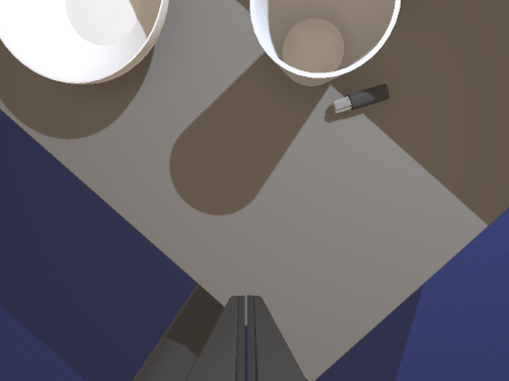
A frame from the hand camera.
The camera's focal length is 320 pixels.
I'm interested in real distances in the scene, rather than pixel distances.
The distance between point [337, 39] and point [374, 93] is 6.2 cm.
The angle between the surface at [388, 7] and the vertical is 7 deg.
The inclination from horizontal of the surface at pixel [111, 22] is 0 deg.
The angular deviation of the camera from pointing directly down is 11 deg.
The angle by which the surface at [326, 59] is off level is 0 deg.
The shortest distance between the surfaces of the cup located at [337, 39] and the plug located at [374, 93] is 1.8 cm.
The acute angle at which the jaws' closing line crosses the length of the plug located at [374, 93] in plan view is 17 deg.
